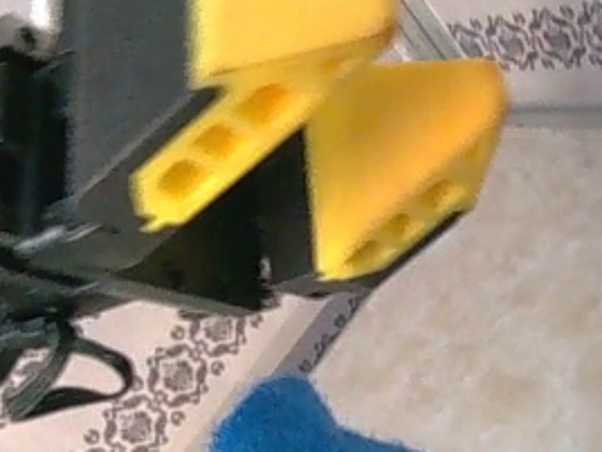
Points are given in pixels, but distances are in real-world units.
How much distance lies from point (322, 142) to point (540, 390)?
46.1 centimetres

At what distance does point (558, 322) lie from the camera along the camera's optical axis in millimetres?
663

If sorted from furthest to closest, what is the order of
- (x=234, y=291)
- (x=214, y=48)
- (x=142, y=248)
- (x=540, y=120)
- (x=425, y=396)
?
(x=540, y=120) → (x=425, y=396) → (x=234, y=291) → (x=142, y=248) → (x=214, y=48)

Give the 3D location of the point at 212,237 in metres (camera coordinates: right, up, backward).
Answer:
(-0.022, -0.003, -0.219)

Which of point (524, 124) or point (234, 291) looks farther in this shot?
point (524, 124)

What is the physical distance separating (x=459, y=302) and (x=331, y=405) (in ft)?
0.471

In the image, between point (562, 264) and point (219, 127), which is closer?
point (219, 127)

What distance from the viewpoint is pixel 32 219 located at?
0.181 meters

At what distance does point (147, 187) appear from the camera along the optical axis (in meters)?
0.166

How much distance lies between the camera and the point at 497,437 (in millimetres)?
626

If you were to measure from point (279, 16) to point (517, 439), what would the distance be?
0.517m

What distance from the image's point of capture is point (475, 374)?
2.244 feet

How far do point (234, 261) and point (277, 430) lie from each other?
14.8 cm

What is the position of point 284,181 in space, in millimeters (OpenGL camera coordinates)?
(-4, 12, -230)

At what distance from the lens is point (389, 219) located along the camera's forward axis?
21.2 centimetres

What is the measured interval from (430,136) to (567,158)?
2.079 ft

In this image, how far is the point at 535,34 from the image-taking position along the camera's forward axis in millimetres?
823

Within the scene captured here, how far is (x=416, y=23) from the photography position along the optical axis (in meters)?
0.903

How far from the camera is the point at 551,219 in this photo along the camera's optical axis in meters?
0.754

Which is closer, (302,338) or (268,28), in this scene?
(268,28)

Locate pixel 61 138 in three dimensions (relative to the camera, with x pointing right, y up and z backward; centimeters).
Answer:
(-5.1, 1.9, -19.0)

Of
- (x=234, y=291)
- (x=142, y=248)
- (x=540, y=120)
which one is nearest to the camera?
(x=142, y=248)

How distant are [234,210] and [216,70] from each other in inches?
3.16
